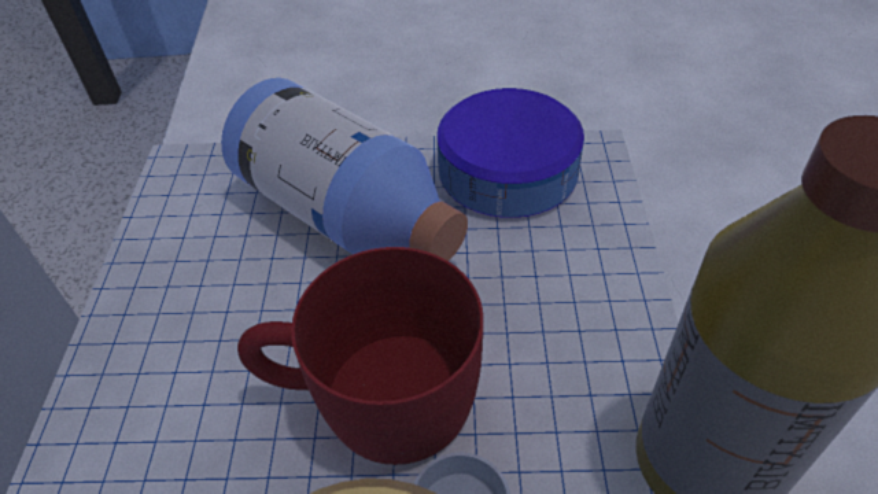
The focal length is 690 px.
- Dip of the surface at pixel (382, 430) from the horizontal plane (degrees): 88 deg
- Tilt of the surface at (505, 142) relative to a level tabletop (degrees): 0 deg
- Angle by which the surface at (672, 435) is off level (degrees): 90 deg
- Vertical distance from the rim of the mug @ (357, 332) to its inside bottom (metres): 0.060 meters
